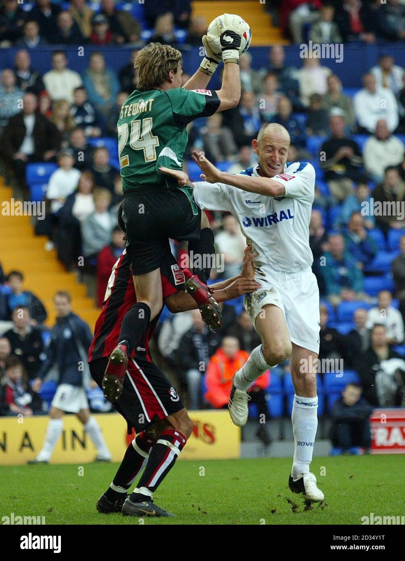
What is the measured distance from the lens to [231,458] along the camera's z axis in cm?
1198

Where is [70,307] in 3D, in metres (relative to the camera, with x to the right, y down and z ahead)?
(-1.65, 0.34, 11.91)

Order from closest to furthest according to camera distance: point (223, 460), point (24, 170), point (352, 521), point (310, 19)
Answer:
point (352, 521)
point (223, 460)
point (24, 170)
point (310, 19)

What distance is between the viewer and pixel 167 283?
684cm

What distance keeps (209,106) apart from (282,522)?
281 cm

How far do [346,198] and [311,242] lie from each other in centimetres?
169

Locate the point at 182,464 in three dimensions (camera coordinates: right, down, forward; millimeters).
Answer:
(-232, 2177, 11336)

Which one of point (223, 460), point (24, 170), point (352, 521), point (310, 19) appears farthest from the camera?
point (310, 19)

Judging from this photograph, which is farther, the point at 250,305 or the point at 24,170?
the point at 24,170

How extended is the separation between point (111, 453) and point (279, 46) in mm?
7748

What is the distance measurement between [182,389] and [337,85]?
6.44m

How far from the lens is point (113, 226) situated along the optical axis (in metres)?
13.5

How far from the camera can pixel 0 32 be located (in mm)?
15672

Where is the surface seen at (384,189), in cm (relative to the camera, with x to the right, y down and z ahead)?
(284, -142, 1492)

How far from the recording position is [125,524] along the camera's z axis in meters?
6.05

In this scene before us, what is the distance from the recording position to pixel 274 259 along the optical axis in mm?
7305

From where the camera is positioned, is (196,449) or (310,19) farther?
(310,19)

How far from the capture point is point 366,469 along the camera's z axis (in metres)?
10.1

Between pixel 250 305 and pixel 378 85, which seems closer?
pixel 250 305

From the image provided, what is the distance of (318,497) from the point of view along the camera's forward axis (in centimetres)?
680

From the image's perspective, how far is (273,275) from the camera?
287 inches

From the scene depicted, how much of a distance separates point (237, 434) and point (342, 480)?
10.3 feet

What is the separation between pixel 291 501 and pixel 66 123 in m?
9.00
